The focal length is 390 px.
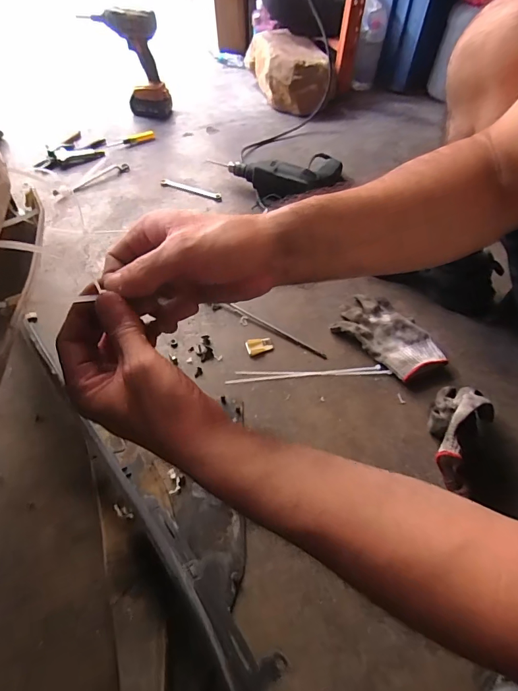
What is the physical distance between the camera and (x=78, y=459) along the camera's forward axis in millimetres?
533

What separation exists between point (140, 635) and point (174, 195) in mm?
844

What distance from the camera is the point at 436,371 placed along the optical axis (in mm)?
639

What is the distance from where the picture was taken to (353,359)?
649 mm

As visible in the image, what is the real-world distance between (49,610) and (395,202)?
1.768 ft

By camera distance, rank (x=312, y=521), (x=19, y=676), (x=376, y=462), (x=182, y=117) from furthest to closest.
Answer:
(x=182, y=117) → (x=376, y=462) → (x=19, y=676) → (x=312, y=521)

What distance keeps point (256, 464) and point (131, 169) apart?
3.148ft

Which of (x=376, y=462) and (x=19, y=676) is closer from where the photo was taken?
(x=19, y=676)

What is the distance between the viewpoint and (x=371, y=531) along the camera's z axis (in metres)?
0.235

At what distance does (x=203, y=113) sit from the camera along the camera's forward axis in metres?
1.177

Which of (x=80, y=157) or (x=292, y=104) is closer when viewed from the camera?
(x=80, y=157)

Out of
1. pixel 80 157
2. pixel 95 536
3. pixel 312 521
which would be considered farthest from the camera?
pixel 80 157

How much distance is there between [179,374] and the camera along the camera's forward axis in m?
0.248

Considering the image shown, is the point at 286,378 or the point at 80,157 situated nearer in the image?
the point at 286,378

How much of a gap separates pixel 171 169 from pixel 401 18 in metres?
0.900

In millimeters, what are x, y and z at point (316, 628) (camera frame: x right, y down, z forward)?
(65, 317, 442)

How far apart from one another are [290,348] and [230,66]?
132.7cm

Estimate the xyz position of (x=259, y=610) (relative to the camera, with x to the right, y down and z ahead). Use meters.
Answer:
(0.000, 0.296, 0.440)

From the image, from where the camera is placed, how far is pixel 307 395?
603 mm

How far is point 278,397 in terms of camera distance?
1.960 ft

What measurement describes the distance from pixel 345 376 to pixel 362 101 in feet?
3.631

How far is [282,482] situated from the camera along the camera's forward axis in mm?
246

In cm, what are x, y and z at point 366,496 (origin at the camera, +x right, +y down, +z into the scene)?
(6.9, 9.7, 25.3)
